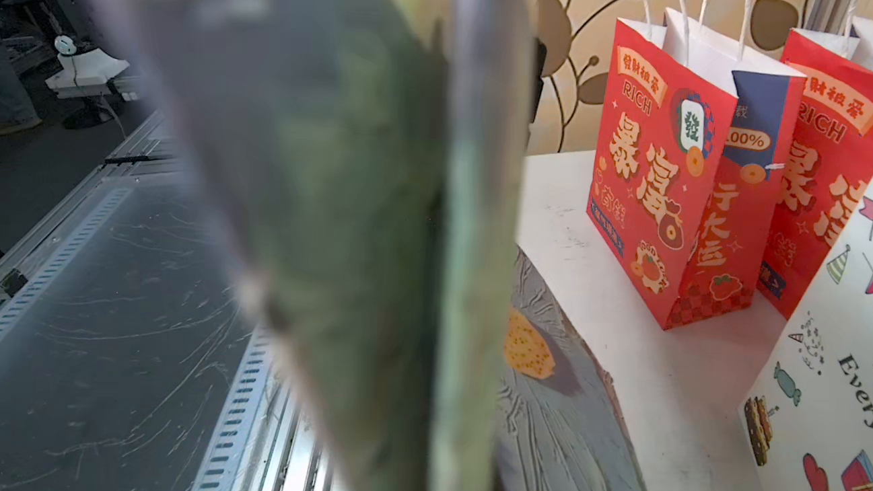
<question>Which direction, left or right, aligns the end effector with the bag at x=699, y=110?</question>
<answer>Right.</answer>
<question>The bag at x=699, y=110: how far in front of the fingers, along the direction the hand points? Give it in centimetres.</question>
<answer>32.5 centimetres along the approach axis.</answer>
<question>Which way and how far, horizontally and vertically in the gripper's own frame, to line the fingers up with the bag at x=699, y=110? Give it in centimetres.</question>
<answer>It's 21.3 centimetres to the right and 3.1 centimetres down.</answer>
